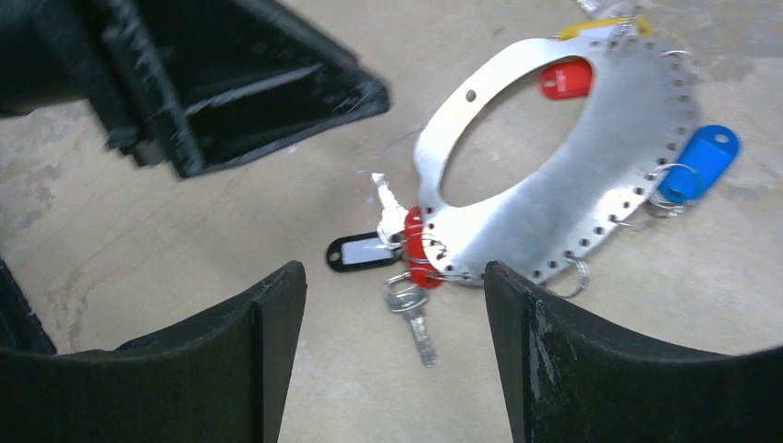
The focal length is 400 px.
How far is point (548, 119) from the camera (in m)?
0.23
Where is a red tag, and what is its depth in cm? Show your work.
Pixel: (566, 77)
Edges: (539, 83), (592, 76)
Apparent span = sqrt((592 - 539)**2 + (83 - 76)**2) = 53 px
Real span ~ 3.0 cm
Distance from the camera = focal length * real span / apparent span = 400 * 3.0 / 53 = 22.6 cm
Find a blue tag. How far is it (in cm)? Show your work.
Pixel: (710, 151)
Edges: (675, 203), (727, 128)
Apparent span = sqrt((727 - 675)**2 + (203 - 128)**2) = 91 px
Real span ~ 4.8 cm
Distance from the camera = focal length * real span / apparent span = 400 * 4.8 / 91 = 21.1 cm
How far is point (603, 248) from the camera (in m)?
0.21
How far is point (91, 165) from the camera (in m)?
0.33
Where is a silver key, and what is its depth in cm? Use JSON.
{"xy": [406, 300], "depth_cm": 22.9}
